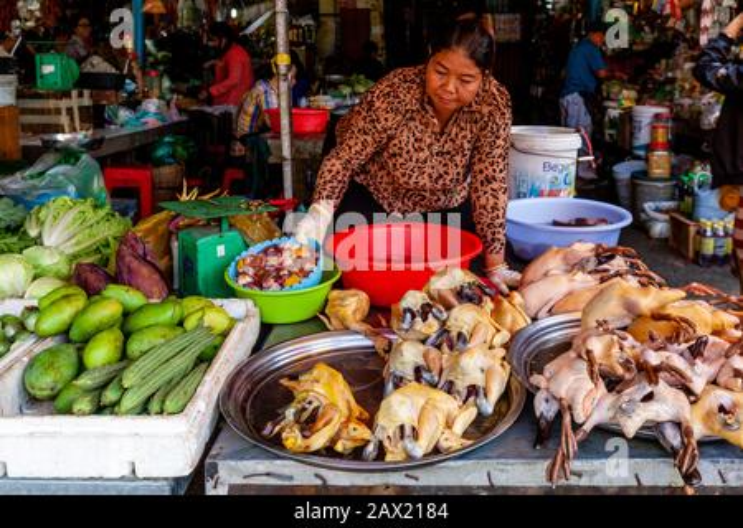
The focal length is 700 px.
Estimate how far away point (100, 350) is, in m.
1.645
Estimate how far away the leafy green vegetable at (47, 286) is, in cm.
211.4
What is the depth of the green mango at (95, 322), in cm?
174.4
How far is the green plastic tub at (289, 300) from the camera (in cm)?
206.1
